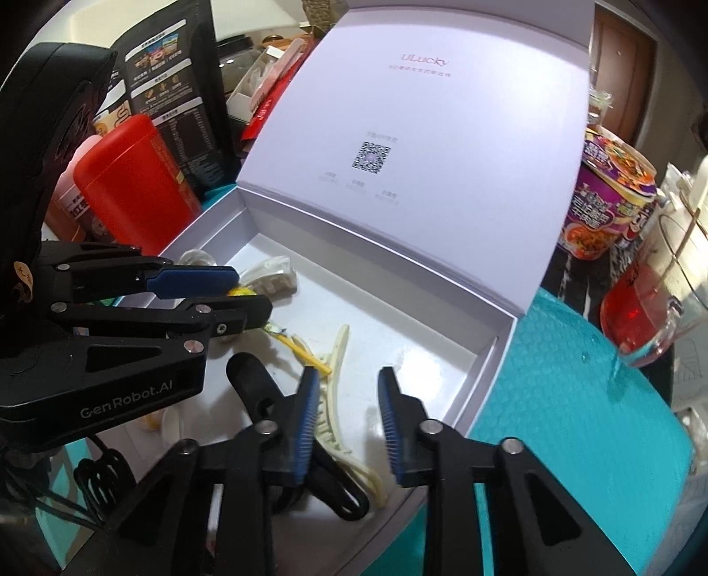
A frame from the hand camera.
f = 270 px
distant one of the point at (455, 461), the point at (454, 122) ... the point at (454, 122)
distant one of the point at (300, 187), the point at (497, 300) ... the point at (300, 187)
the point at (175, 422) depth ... 15.6 centimeters
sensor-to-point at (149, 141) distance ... 16.8 centimeters
